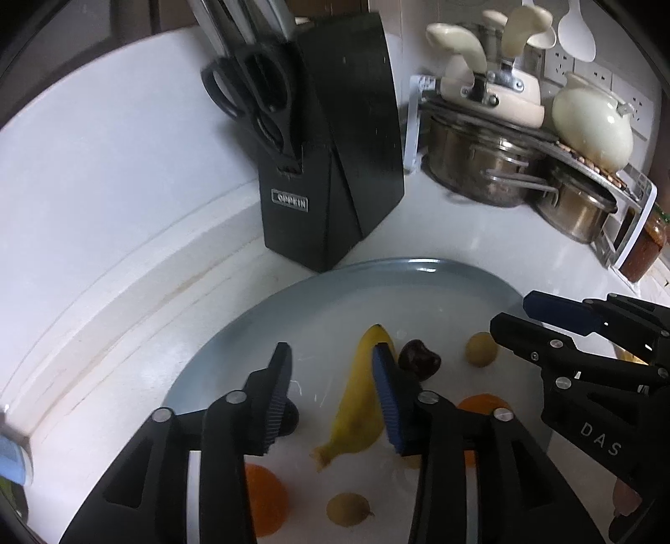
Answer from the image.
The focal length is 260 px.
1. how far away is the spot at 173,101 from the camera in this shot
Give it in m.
0.144 meters
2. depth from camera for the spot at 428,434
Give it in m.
0.062 meters
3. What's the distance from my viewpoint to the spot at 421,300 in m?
0.207 meters
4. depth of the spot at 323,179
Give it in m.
0.178 meters
